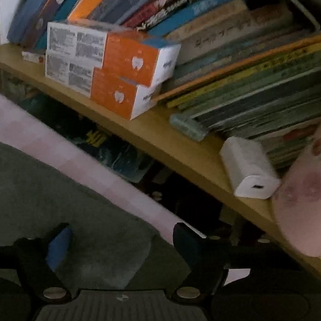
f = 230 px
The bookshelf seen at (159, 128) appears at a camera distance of 228mm.
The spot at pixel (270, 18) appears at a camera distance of 167mm.
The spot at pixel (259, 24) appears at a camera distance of 174mm.
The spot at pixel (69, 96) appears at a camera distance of 235mm.
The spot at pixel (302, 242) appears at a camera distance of 155mm.
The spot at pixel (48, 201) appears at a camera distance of 158mm.
